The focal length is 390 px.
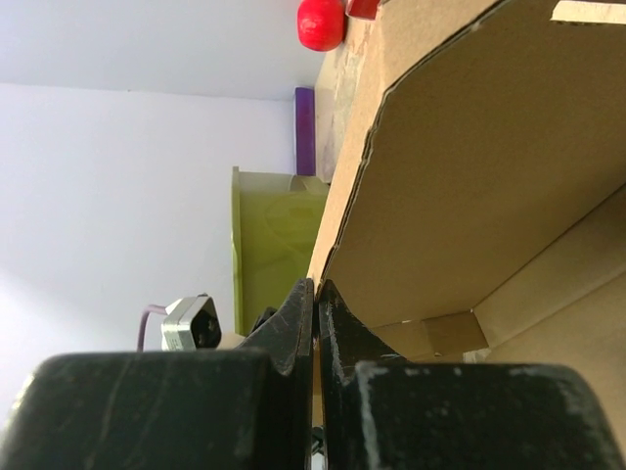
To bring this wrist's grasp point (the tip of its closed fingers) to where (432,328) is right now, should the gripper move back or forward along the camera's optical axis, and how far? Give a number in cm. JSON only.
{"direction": "forward", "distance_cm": 9.6}

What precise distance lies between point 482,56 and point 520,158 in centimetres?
4.9

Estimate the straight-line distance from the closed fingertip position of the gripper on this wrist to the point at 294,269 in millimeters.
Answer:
335

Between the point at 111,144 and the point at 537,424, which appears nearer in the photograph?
the point at 537,424

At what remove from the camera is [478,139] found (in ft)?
0.35

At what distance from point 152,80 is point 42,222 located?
352 mm

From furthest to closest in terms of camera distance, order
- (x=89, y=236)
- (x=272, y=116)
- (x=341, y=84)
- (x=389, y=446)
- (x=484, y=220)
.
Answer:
(x=272, y=116), (x=89, y=236), (x=341, y=84), (x=484, y=220), (x=389, y=446)

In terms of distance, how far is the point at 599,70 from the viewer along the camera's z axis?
0.10m

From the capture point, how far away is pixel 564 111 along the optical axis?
106mm

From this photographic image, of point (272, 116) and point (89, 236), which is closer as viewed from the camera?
point (89, 236)

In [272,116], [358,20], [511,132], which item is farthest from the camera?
[272,116]

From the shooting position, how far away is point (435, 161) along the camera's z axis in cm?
10.9

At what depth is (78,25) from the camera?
61.5cm

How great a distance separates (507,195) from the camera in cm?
13.8

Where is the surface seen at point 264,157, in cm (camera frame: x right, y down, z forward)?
(-12.4, -18.5, 84.9)

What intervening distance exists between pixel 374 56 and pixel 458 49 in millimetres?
19

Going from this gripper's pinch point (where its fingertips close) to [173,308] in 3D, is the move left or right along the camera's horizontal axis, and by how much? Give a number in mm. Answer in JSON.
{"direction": "left", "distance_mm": 110}

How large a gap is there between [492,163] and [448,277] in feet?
0.29

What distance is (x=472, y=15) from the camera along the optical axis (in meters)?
0.07

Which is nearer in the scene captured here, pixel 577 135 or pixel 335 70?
pixel 577 135

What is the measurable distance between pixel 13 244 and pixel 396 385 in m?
0.91

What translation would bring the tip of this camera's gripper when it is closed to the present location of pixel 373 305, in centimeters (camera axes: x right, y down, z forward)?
(2.8, 1.5, 4.7)

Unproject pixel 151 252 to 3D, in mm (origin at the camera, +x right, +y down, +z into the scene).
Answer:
(-342, 22, 773)

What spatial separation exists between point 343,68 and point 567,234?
0.49 m

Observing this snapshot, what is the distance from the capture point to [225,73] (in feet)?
2.51

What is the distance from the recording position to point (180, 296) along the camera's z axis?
77.7cm

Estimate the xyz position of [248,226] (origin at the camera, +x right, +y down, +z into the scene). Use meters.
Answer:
(-0.085, -0.017, 0.458)
